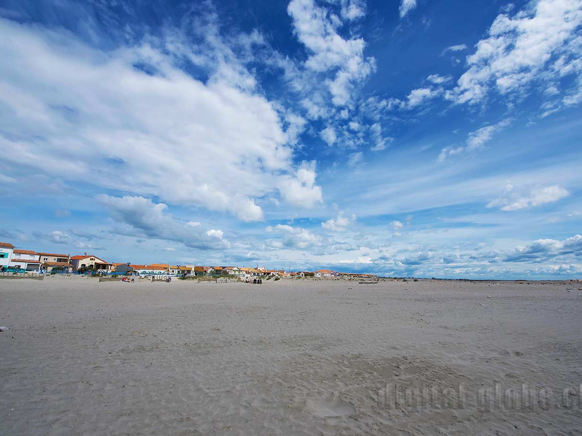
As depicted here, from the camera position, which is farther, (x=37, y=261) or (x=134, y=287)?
(x=37, y=261)

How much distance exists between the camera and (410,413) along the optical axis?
6.02 metres

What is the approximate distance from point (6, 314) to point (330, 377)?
705 inches

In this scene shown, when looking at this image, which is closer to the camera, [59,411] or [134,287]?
[59,411]

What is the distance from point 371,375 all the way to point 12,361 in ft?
34.1

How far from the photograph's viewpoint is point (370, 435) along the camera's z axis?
517cm

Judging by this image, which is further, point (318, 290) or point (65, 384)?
point (318, 290)

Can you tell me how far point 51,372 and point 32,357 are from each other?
1.80 meters

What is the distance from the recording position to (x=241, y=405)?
621 centimetres

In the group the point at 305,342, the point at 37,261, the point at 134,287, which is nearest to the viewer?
the point at 305,342

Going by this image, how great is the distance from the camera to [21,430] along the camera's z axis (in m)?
5.13

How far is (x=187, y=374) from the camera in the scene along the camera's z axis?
311 inches

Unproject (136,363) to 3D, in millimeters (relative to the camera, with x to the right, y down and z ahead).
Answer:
(-4652, 4406, 8631)

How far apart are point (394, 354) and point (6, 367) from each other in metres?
11.6

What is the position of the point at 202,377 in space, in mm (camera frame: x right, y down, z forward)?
(-2378, 4316, 7696)

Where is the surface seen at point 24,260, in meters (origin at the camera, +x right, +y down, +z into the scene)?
(-70.08, 11.46, 76.13)

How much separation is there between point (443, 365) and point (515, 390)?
1.90 metres

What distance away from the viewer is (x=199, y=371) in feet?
26.6

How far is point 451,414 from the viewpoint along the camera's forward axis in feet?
19.7

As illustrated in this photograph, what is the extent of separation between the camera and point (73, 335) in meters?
11.5

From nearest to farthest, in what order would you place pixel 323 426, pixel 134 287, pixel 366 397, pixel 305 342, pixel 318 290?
1. pixel 323 426
2. pixel 366 397
3. pixel 305 342
4. pixel 134 287
5. pixel 318 290

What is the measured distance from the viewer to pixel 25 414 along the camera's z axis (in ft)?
18.5

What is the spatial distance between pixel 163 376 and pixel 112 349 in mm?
3520
